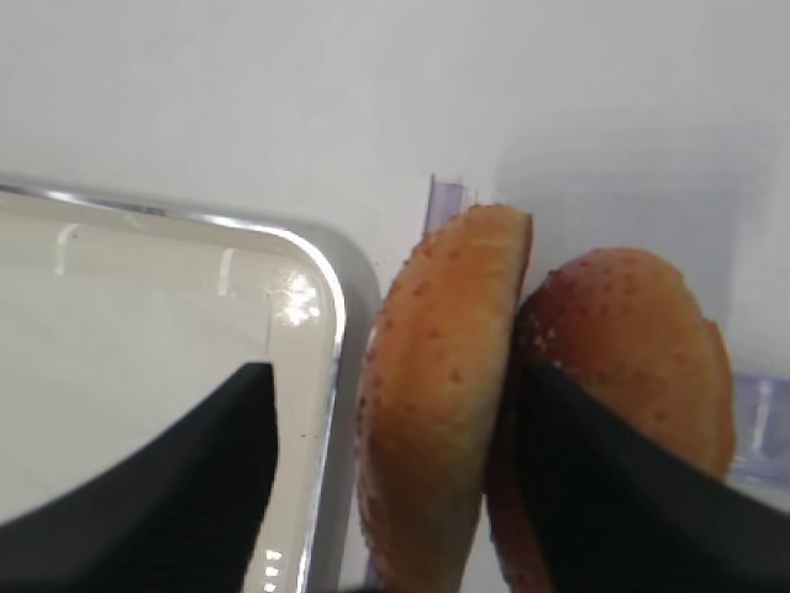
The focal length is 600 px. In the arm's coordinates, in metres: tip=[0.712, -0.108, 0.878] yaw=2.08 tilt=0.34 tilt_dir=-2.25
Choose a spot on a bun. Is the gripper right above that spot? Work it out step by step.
Bun: at (435, 367)
Where the gripper would land: (396, 400)
Error right in the picture ≈ 0.009 m
Error up in the picture ≈ 0.011 m
Picture right, in the arm's axes = (cos(yaw), sin(yaw)) = (cos(2.08), sin(2.08)) = (-0.487, 0.873)
Picture up, in the arm's axes = (-sin(yaw), cos(yaw)) = (-0.873, -0.487)
Move = error right * picture right + error up * picture up = 0.009 * (-0.487, 0.873) + 0.011 * (-0.873, -0.487) = (-0.014, 0.002) m
Goal = tip + move = (0.712, -0.108) + (-0.014, 0.002) = (0.698, -0.106) m
Distance to move = sqrt((-0.014)^2 + 0.002^2) = 0.014 m
Lined up (within 0.02 m)? 0.014 < 0.02, so yes
